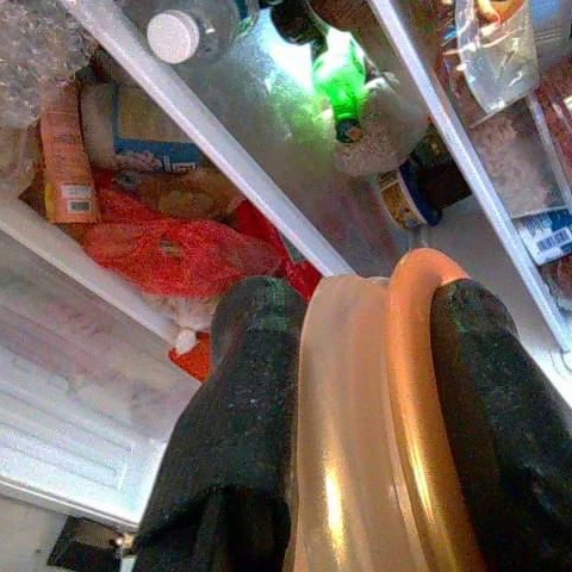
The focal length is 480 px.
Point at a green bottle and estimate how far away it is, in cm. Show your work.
Pixel: (337, 56)
Endpoints: (315, 87), (364, 84)
Apparent size = √((364 − 315)² + (87 − 84)²) = 49 px
Actual size ≈ 6.2 cm
Distance = focal length × actual size ÷ apparent size = 480 × 6.2 ÷ 49 = 60.7 cm
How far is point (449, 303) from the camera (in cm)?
8.6
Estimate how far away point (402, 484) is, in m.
0.065
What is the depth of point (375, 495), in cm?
6.6
